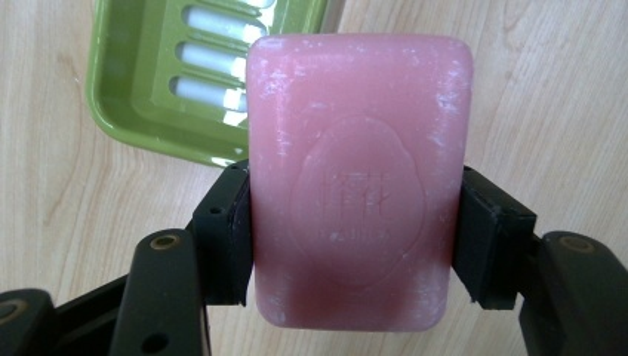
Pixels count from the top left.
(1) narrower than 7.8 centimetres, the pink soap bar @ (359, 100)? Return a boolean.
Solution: true
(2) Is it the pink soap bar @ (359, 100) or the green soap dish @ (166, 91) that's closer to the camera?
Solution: pink soap bar
